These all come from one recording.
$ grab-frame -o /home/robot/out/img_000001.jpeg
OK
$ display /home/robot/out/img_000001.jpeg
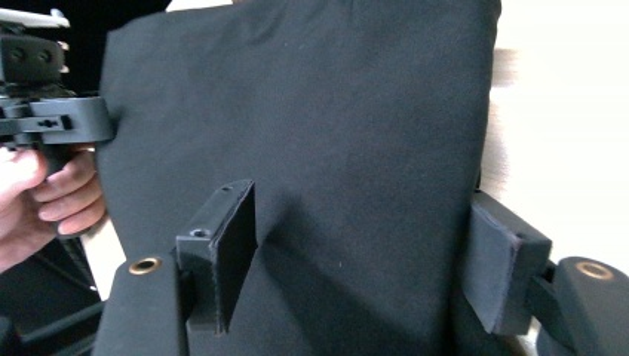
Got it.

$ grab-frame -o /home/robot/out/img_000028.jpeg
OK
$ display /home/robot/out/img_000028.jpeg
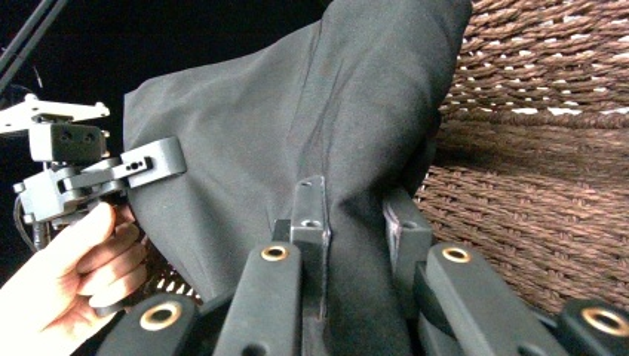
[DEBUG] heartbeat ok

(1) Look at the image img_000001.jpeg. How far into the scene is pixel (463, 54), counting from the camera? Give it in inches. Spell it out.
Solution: four inches
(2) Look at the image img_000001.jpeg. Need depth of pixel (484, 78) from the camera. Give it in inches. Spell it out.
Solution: three inches
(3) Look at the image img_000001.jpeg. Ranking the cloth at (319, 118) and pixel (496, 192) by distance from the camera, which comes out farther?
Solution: the cloth at (319, 118)
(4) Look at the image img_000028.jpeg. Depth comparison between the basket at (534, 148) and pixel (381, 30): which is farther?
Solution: the basket at (534, 148)
